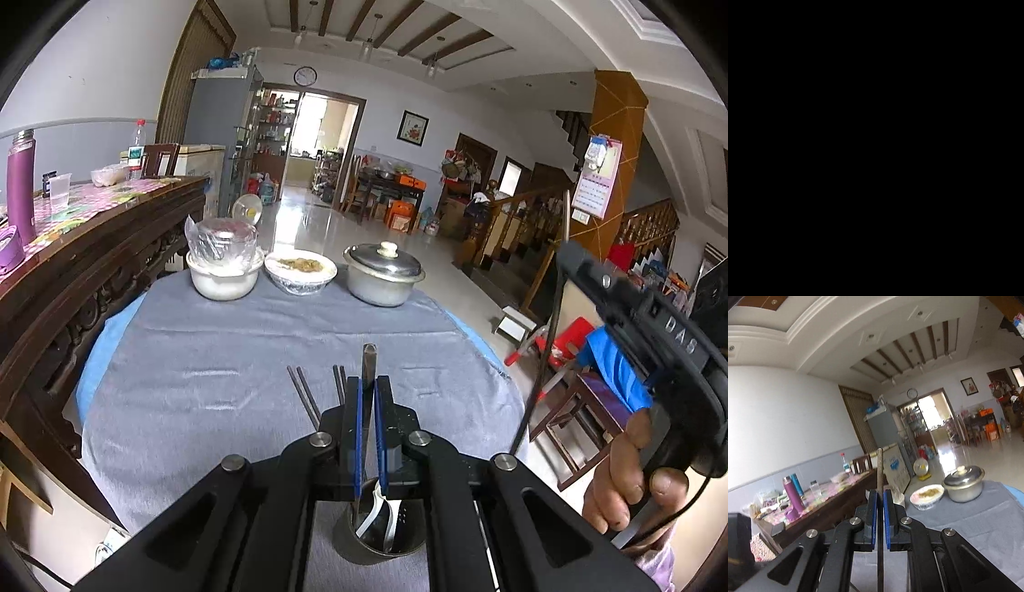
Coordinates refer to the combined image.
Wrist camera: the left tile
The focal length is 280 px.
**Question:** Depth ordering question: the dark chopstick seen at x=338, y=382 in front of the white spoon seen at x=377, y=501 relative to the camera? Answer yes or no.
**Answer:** no

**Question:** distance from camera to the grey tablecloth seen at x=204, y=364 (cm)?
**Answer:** About 40.1 centimeters from the camera.

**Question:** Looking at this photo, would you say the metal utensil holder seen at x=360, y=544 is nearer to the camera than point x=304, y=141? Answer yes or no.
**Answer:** yes

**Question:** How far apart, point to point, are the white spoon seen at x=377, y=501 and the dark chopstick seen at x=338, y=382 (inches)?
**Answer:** The distance is about 10.2 inches.

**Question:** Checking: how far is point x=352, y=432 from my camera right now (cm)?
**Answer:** Approximately 8.4 centimeters.

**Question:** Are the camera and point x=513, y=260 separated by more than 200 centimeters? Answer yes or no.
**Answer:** yes

